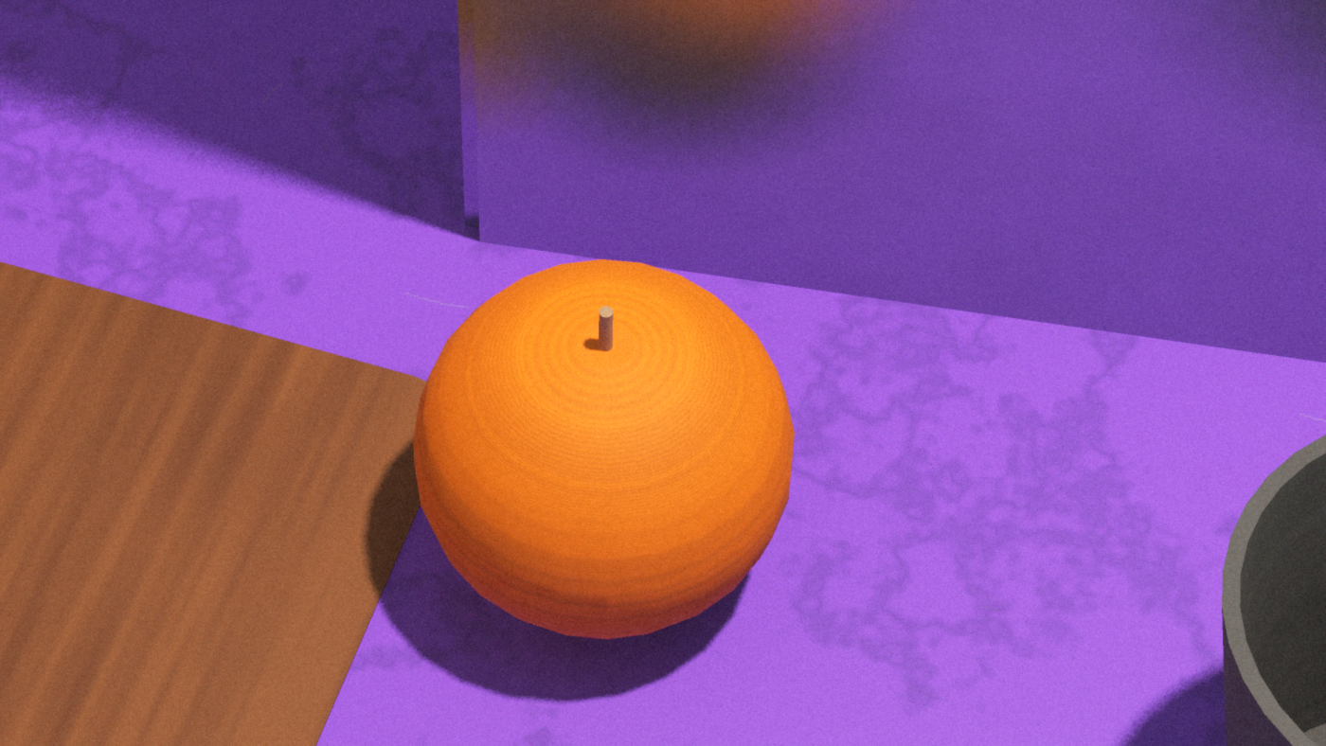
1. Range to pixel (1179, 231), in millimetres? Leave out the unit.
751
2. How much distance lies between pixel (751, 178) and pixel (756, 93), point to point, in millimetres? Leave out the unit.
26
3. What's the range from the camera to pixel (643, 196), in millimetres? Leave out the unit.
769
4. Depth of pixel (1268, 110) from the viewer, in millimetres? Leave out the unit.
719
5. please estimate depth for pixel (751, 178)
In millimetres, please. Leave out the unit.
759
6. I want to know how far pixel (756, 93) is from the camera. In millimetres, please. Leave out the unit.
739
